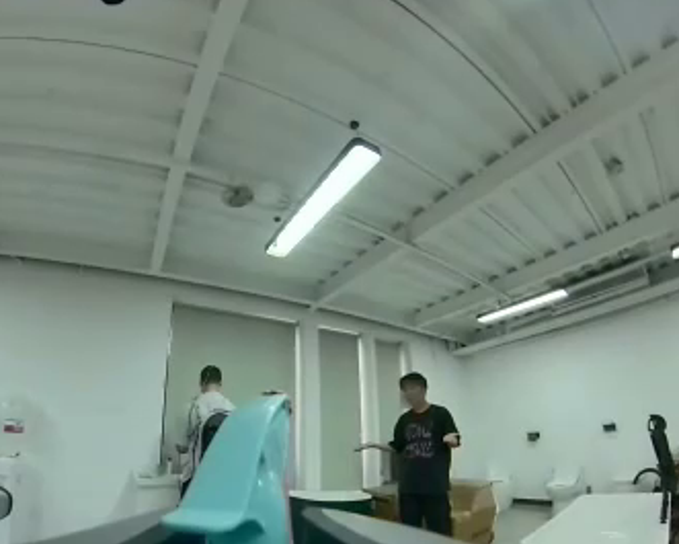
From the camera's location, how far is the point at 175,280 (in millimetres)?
2841

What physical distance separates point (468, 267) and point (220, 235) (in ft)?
8.278

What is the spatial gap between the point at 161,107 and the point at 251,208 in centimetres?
99.7

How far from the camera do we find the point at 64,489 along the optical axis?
4.475 ft

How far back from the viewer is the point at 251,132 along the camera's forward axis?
5.891ft

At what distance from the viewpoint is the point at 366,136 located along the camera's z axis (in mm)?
1943

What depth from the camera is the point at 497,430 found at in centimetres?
398.9

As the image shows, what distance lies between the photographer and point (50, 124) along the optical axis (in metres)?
1.337

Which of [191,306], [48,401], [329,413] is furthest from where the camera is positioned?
[329,413]

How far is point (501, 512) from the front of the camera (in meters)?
3.170

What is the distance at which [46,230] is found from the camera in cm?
202.9

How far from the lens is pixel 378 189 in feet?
7.739

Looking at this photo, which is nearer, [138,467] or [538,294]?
[138,467]

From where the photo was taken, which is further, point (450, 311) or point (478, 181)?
point (450, 311)

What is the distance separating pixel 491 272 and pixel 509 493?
9.630 feet

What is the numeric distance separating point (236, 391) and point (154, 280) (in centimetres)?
139.4

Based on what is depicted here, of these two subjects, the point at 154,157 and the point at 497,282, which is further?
the point at 497,282

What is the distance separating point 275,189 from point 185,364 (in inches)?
72.22

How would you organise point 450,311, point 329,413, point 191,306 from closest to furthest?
point 191,306
point 329,413
point 450,311

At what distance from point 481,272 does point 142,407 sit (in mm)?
3668

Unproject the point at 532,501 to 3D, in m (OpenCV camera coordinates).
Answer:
(2.771, 2.757, 3.244)

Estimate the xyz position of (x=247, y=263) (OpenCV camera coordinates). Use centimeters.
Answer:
(-90.2, -10.5, 304.4)

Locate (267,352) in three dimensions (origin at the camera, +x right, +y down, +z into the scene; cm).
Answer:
(-76.2, 85.0, 321.7)
